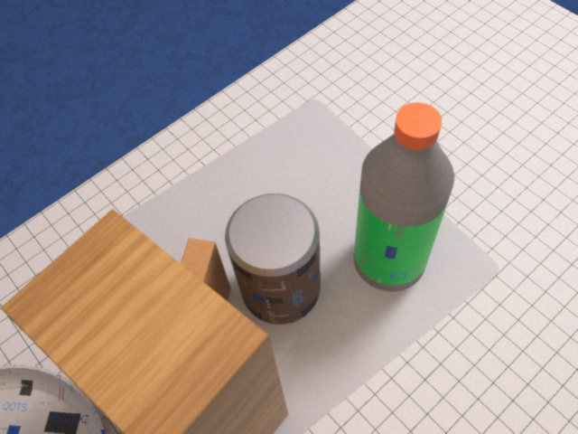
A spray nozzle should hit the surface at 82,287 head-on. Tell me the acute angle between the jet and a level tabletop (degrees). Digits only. 90
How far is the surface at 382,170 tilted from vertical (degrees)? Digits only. 28
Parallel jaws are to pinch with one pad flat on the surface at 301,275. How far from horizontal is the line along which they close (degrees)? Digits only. 0
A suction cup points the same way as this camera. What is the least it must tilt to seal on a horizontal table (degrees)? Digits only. 31
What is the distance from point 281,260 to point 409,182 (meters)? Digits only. 0.111
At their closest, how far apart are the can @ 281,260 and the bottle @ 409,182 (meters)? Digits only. 0.036
